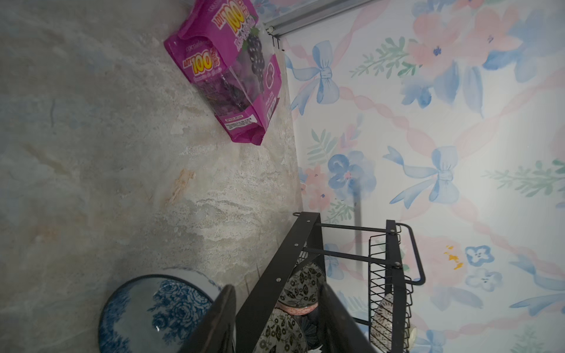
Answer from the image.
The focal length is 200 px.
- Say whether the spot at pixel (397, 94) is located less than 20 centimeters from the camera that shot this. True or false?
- false
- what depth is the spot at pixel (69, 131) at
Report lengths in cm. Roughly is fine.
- 15 centimeters
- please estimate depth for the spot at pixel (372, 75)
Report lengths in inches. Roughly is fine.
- 19 inches
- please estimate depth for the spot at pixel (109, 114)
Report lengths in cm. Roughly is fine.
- 18 centimeters
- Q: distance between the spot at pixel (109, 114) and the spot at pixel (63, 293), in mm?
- 138 millimeters
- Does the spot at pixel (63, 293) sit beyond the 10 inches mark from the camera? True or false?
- false
